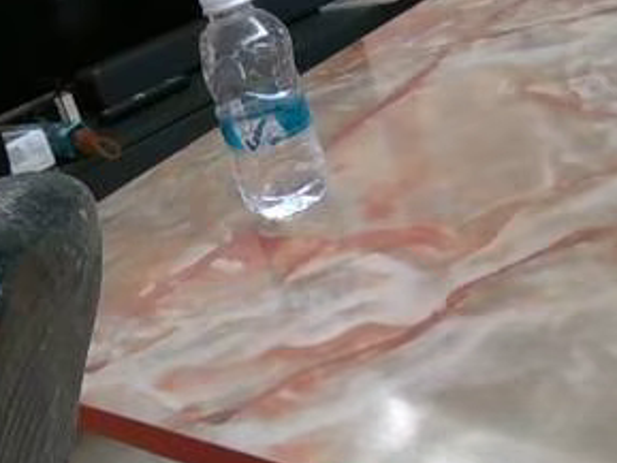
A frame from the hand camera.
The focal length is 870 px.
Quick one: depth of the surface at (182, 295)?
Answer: The image puts the surface at (182, 295) at a depth of 43.4 centimetres.
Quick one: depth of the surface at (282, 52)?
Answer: The image puts the surface at (282, 52) at a depth of 49.5 centimetres.
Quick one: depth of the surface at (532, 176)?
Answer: The image puts the surface at (532, 176) at a depth of 44.3 centimetres.
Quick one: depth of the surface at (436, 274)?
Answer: The image puts the surface at (436, 274) at a depth of 37.7 centimetres.
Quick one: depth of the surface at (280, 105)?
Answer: The image puts the surface at (280, 105) at a depth of 49.1 centimetres.
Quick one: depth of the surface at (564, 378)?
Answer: The image puts the surface at (564, 378) at a depth of 28.3 centimetres.
